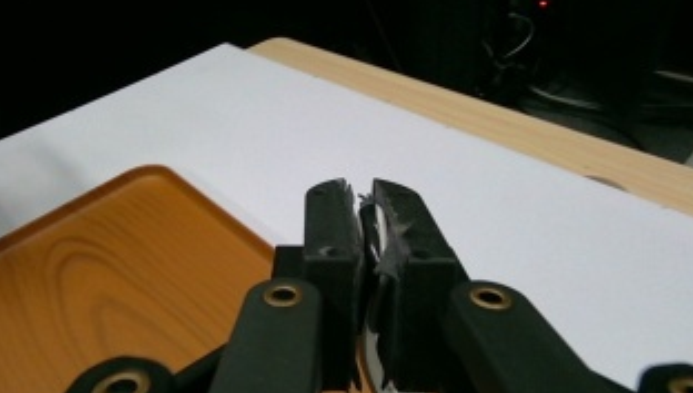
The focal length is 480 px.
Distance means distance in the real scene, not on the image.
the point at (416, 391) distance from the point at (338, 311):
2 cm
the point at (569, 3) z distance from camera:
166 cm
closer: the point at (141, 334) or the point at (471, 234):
the point at (141, 334)
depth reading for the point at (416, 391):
8 cm
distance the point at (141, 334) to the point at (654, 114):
186 cm
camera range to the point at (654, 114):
171 cm
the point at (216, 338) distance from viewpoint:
33 cm
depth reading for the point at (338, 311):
8 cm
